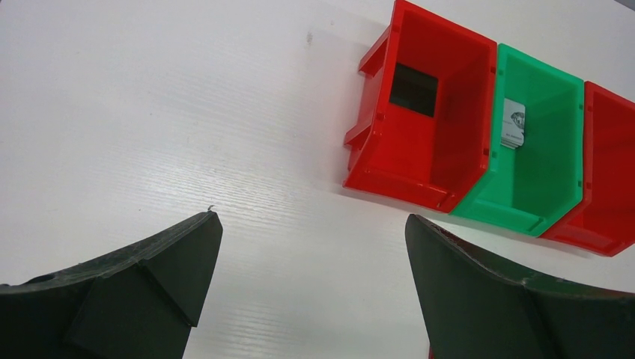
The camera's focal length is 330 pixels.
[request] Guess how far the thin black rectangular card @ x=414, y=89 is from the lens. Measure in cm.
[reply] 38.1 cm
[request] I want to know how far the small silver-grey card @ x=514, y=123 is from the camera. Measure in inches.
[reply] 16.0 in
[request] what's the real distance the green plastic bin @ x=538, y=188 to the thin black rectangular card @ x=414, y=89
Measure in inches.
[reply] 7.3 in
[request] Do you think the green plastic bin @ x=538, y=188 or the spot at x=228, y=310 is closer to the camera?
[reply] the spot at x=228, y=310
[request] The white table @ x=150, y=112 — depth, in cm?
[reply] 29.7 cm
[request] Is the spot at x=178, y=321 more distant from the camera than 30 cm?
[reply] no
